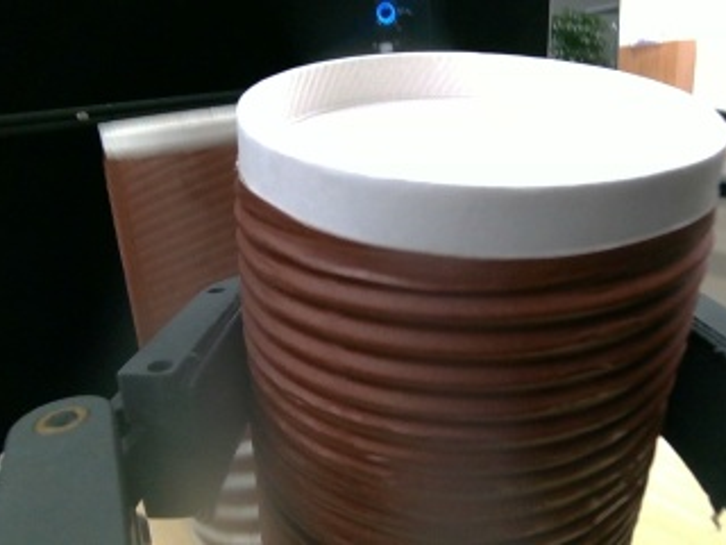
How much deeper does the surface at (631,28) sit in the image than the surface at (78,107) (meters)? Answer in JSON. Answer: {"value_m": 2.72}
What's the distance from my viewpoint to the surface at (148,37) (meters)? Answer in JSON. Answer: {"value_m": 1.19}
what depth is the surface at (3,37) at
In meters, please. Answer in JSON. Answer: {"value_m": 1.07}
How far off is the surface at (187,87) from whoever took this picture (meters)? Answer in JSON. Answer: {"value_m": 1.27}
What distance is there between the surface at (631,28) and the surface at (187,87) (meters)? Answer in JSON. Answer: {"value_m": 4.05}
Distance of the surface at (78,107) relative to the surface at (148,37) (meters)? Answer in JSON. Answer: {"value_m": 0.23}
